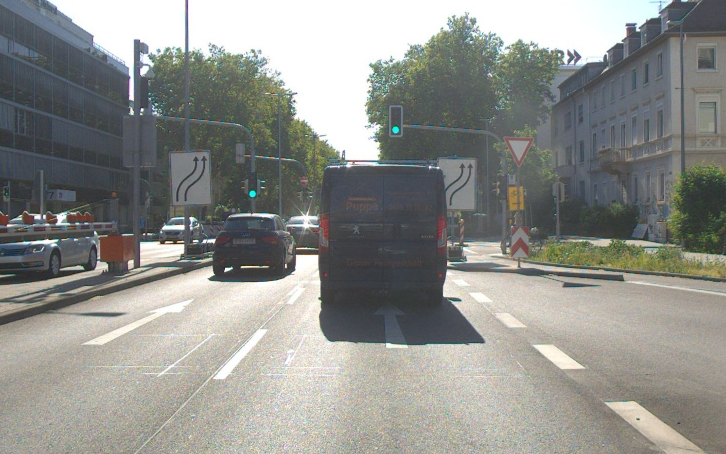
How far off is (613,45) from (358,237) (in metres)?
56.4

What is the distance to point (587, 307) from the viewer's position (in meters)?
13.0

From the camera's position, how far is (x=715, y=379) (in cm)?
737

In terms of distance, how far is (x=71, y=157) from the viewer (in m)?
73.1

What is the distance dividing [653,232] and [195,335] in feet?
145

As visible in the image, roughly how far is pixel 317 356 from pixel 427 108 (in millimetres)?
68805

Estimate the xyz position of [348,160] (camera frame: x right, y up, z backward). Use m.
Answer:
(-0.23, 0.99, -12.98)

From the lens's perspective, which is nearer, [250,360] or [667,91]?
[250,360]

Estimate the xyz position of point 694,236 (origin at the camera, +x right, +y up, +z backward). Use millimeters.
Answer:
(12549, -334, -31027)

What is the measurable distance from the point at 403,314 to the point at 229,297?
3.80 meters

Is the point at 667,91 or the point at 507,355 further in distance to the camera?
the point at 667,91

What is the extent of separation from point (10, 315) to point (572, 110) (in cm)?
6631

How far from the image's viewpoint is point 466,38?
79208 mm

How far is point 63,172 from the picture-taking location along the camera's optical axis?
233ft

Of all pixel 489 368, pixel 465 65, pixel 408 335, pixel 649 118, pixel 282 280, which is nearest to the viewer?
pixel 489 368

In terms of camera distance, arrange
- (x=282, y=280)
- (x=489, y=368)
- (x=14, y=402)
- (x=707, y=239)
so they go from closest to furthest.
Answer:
(x=14, y=402) → (x=489, y=368) → (x=282, y=280) → (x=707, y=239)

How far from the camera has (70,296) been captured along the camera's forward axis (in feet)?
45.1

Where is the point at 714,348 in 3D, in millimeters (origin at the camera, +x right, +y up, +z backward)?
(3847, -1266, -8990)

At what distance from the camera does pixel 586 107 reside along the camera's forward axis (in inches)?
2637

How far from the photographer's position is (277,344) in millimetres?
9569

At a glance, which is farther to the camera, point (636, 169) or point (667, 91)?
point (636, 169)

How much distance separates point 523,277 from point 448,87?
57.6 metres

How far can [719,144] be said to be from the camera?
47.3m
